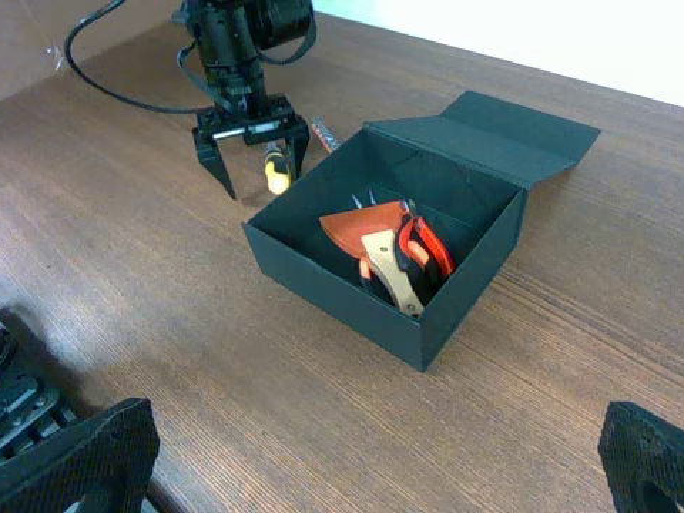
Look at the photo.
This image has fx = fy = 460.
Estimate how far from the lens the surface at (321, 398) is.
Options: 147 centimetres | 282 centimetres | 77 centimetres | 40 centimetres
40 centimetres
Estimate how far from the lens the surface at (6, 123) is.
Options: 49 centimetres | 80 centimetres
80 centimetres
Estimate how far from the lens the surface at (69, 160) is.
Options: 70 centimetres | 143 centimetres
70 centimetres
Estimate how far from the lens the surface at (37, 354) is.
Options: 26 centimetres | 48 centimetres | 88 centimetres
48 centimetres
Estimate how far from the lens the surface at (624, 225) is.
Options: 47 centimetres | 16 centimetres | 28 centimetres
47 centimetres
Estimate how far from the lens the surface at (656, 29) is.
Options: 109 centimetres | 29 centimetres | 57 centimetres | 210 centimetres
57 centimetres
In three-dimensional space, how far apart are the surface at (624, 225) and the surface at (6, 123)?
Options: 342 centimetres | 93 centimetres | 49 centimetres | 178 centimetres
93 centimetres
